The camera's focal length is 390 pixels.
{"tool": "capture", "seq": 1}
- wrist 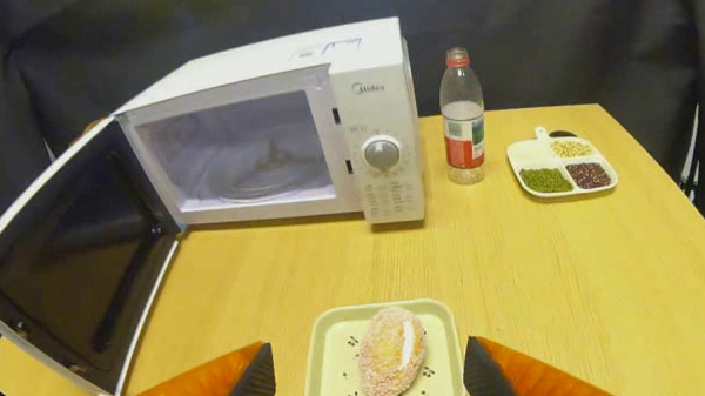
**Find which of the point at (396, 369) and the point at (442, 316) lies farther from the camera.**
point at (442, 316)

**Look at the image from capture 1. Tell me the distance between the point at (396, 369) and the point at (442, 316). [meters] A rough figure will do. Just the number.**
0.09

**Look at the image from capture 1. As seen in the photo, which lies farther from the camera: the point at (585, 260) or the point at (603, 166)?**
point at (603, 166)

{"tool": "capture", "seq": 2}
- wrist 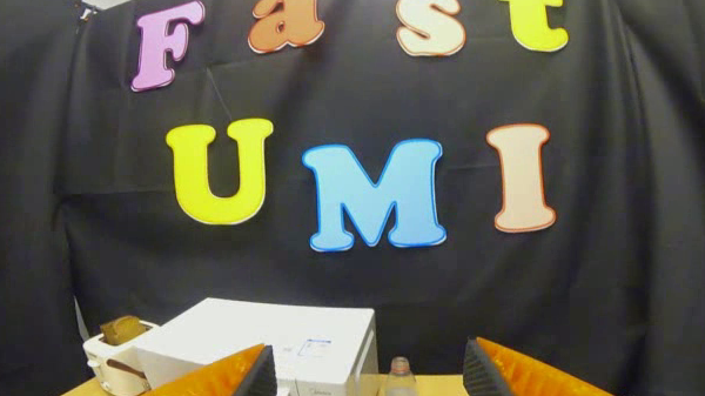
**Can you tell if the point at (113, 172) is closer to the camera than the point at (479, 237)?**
nope

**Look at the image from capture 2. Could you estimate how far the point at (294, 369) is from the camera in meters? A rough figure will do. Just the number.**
0.51

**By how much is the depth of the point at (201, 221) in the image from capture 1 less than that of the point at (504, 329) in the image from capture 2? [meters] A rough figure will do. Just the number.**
0.29

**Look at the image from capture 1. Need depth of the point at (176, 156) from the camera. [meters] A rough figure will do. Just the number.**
0.56

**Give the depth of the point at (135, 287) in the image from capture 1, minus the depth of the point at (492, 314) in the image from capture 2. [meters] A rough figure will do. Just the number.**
-0.43

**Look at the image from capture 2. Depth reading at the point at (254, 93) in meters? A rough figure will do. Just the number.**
0.94

